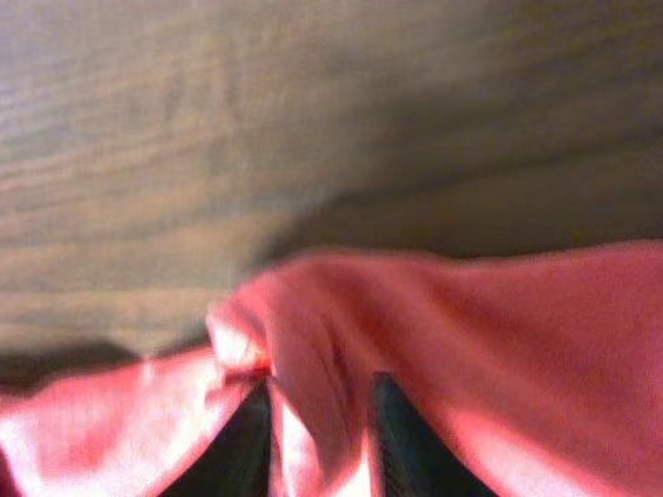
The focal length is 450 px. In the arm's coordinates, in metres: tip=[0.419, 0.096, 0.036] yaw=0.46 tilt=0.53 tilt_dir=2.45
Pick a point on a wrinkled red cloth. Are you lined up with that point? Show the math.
Wrinkled red cloth: pixel (576, 359)
Going straight down, the gripper lands at: (353, 369)
Error right in the picture ≈ 0.061 m
Error up in the picture ≈ 0.006 m
Picture right, in the arm's axes = (cos(yaw), sin(yaw)) = (cos(0.46), sin(0.46)) = (0.896, 0.444)
Picture up, in the arm's axes = (-sin(yaw), cos(yaw)) = (-0.444, 0.896)
Move = error right · picture right + error up · picture up = 0.061 · (0.896, 0.444) + 0.006 · (-0.444, 0.896) = (0.052, 0.032) m
Target = tip + move = (0.419, 0.096) + (0.052, 0.032) = (0.471, 0.128) m
Distance to move = √(0.052² + 0.032²) = 0.061 m
Lined up (within 0.02 m)? 0.061 ≥ 0.02, so no
